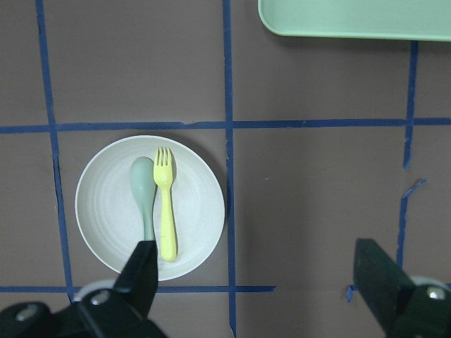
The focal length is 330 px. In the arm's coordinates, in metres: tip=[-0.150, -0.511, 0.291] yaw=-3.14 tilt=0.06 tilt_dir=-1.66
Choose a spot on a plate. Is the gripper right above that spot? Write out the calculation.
Plate: pixel (106, 204)
Where the gripper would land: (243, 165)
Offset right in the picture ≈ -0.188 m
Offset up in the picture ≈ -0.053 m
Picture right, in the arm's axes = (cos(yaw), sin(yaw)) = (cos(-3.14), sin(-3.14)) = (-1.000, -0.002)
Picture up, in the arm's axes = (-sin(yaw), cos(yaw)) = (0.002, -1.000)
Move = offset right × picture right + offset up × picture up = -0.188 × (-1.000, -0.002) + (-0.053) × (0.002, -1.000) = (0.188, 0.053) m
Target = tip + move = (-0.150, -0.511) + (0.188, 0.053) = (0.038, -0.458) m
Length of the move = √(0.188² + 0.053²) = 0.195 m
Lined up (within 0.02 m)? 0.195 ≥ 0.02, so no
